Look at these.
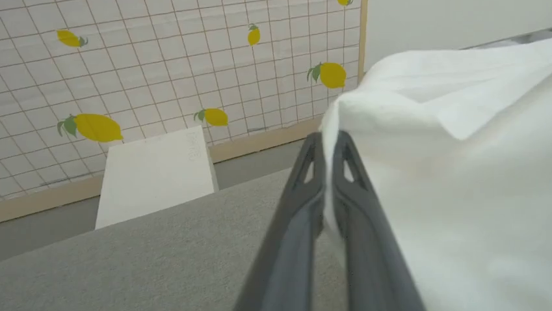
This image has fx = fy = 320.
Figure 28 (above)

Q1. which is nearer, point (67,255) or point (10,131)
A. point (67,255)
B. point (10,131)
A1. A

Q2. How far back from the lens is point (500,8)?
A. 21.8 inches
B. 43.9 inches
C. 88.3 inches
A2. B

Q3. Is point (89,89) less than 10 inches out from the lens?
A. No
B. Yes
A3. A

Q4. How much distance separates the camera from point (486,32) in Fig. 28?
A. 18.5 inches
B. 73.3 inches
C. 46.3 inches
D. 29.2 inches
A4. C

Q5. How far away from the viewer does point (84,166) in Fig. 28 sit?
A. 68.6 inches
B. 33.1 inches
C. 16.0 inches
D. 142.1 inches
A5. B

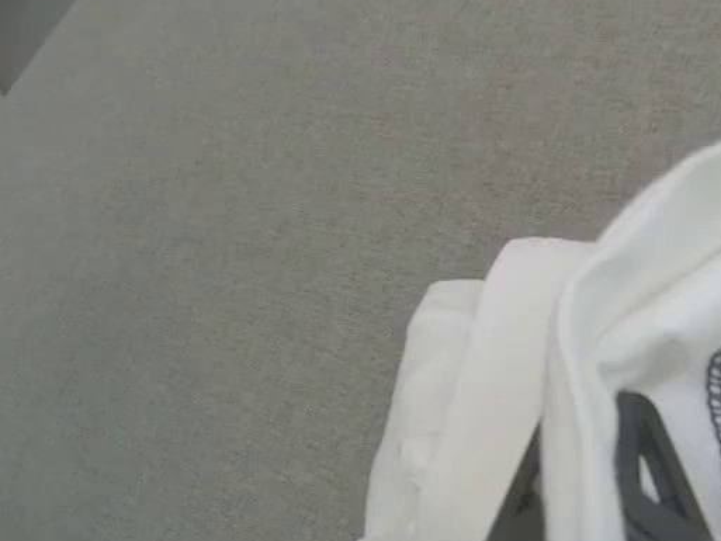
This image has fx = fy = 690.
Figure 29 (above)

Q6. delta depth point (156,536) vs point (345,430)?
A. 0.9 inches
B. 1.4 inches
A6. B

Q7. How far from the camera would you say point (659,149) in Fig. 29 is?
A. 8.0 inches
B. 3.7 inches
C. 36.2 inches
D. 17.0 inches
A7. A

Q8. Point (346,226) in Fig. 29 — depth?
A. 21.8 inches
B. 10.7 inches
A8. B

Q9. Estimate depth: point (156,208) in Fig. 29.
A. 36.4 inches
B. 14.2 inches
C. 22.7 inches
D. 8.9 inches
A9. B

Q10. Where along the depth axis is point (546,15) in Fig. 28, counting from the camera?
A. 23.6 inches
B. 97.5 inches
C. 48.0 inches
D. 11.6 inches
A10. C

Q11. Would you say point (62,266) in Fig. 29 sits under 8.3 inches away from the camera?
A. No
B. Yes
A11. A

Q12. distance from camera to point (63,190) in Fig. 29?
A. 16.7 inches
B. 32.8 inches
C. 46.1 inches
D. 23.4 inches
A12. A

